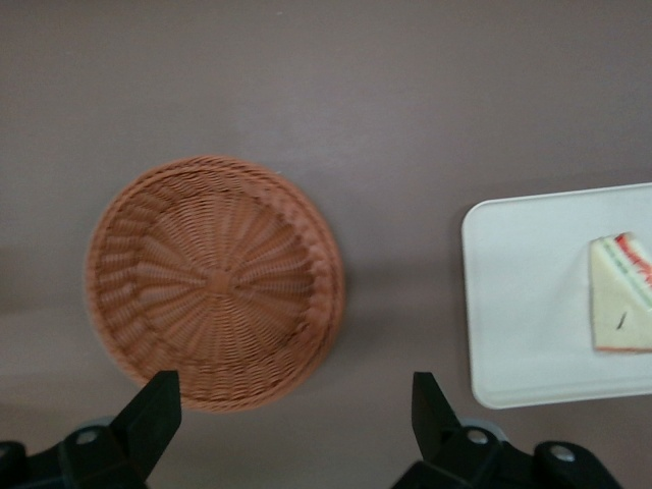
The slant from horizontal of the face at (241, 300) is 2°.
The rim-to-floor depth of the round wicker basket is 0.05 m.
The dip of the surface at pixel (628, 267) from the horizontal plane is 36°.
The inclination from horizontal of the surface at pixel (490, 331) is 0°.
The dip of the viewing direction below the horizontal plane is 84°.
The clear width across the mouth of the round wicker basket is 0.27 m.
